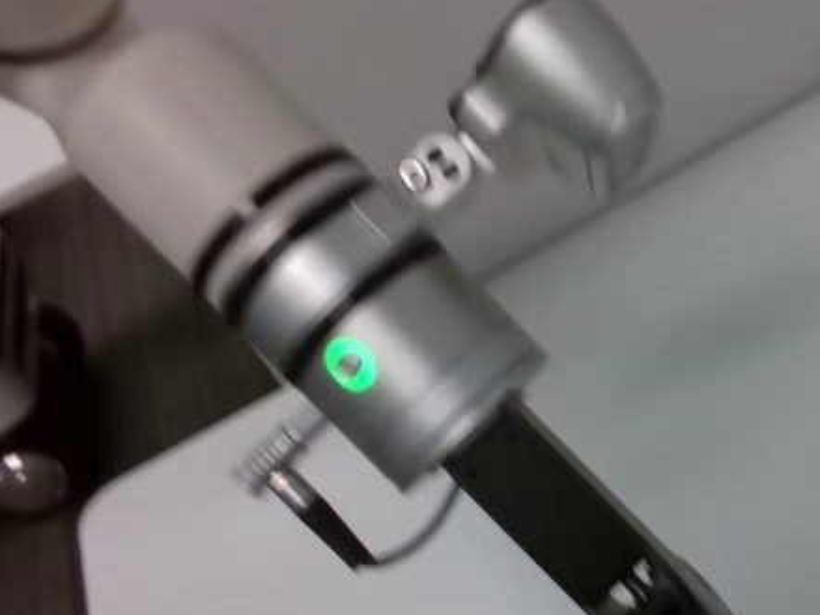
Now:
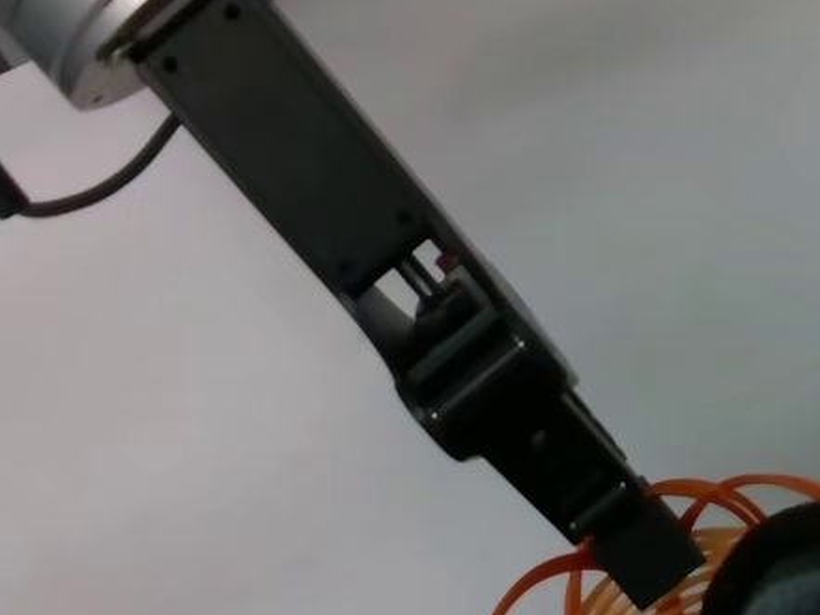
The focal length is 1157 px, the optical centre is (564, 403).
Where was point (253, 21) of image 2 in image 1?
[523, 439]
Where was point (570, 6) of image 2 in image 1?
[729, 297]
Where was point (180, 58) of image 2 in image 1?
[479, 468]
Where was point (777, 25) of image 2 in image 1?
out of view
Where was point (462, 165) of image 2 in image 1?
[648, 437]
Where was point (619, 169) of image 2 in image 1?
[782, 432]
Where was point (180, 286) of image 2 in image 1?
[427, 558]
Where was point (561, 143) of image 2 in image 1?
[730, 413]
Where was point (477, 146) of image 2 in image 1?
[659, 421]
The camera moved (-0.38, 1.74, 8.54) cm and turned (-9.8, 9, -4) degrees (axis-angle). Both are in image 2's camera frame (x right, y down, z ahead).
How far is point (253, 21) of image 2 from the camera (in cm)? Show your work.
Match in image 1: (523, 439)
Lens distortion: small
Corrected for the turn = (523, 439) rotated by (9.8, -9, 4) degrees = (341, 229)
Shift in y = 229 − 21 = 208 px
Pixels from centre = 229 − 403 = -174 px
Depth = (focal length × move down − pixels from centre × move ahead) ÷ shift = (1157 × 1.74 − (-174) × 8.54) ÷ 208 = (2013.18 − (-1485.96)) ÷ 208 = 3499.14 ÷ 208 = 16.8 cm
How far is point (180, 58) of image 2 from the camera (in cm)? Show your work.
Match in image 1: (479, 468)
Lens distortion: small
Corrected for the turn = (479, 468) rotated by (9.8, -9, 4) degrees = (294, 256)
Shift in y = 256 − 58 = 198 px
Pixels from centre = 256 − 403 = -147 px
Depth = (focal length × move down − pixels from centre × move ahead) ÷ shift = (1157 × 1.74 − (-147) × 8.54) ÷ 198 = (2013.18 − (-1255.38)) ÷ 198 = 3268.56 ÷ 198 = 16.5 cm
